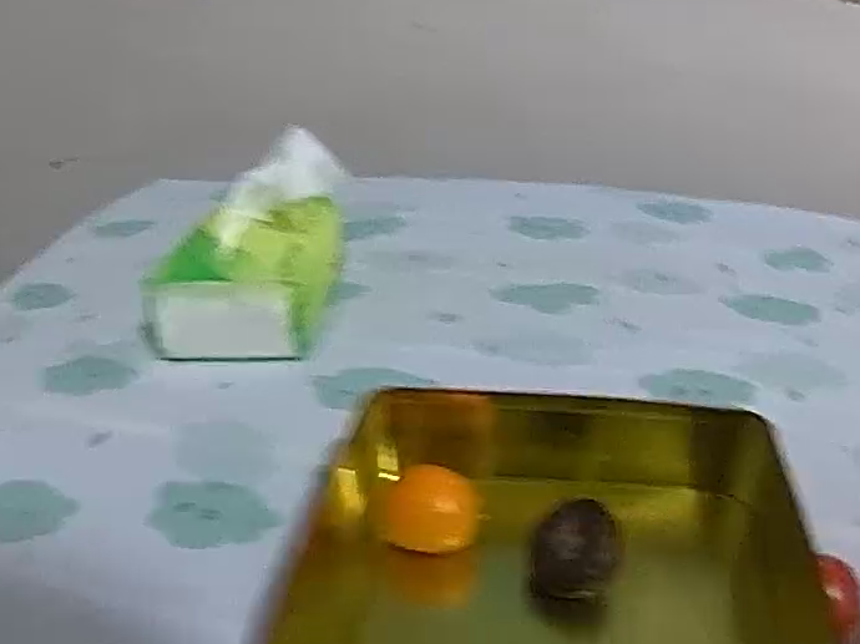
To move the dark brown fruit @ (575,548) to the centre of the picture, should it be slid right or left?
a) left b) right
-> a
To find the dark brown fruit @ (575,548) in a copy of this photo rotated 180 degrees, should you look on the left or right?
a) left b) right
-> a
